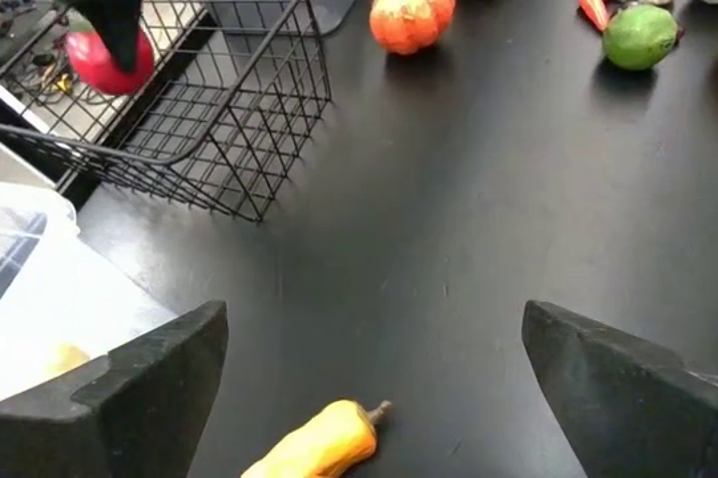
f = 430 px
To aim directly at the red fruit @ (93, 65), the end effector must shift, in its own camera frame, up.
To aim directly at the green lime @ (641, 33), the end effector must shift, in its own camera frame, up.
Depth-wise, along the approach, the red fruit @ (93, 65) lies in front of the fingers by 28 centimeters.
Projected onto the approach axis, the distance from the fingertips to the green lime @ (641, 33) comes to 27 centimeters.
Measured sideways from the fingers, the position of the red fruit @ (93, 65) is 21 centimeters left.
